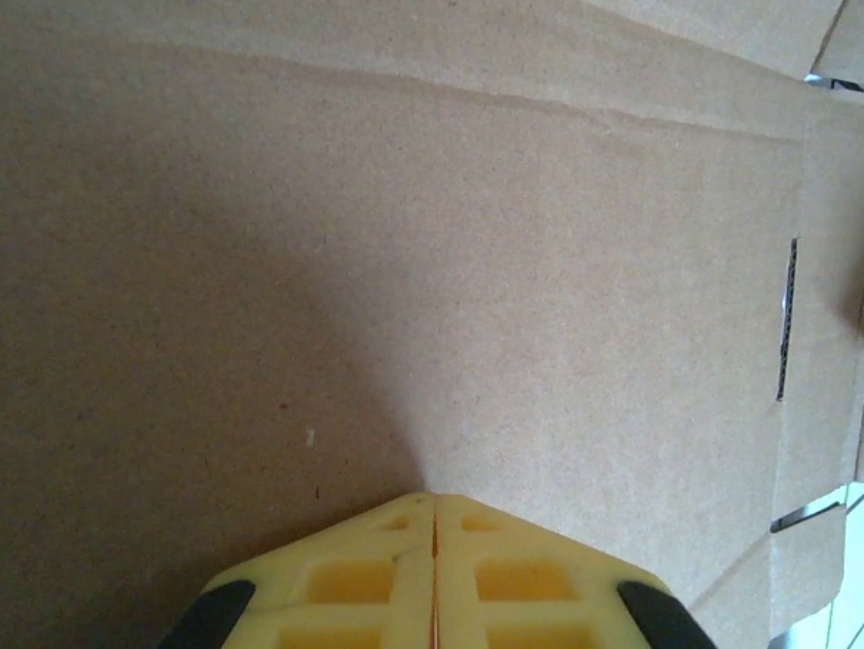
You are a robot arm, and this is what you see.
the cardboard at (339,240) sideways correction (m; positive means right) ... -0.014
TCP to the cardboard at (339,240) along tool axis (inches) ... 0.3
